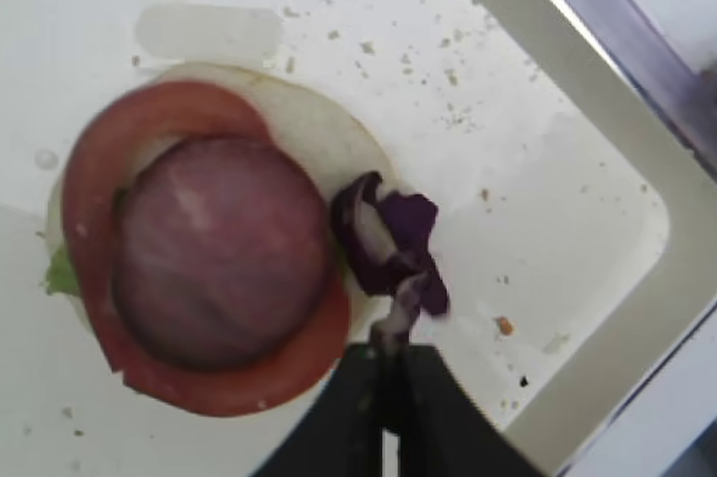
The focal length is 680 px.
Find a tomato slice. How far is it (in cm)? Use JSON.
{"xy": [170, 111], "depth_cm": 17.2}
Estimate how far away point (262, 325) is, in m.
0.18
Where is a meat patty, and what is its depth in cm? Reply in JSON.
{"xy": [223, 253], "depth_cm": 17.2}
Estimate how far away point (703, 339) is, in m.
0.26
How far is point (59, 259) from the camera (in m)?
0.18
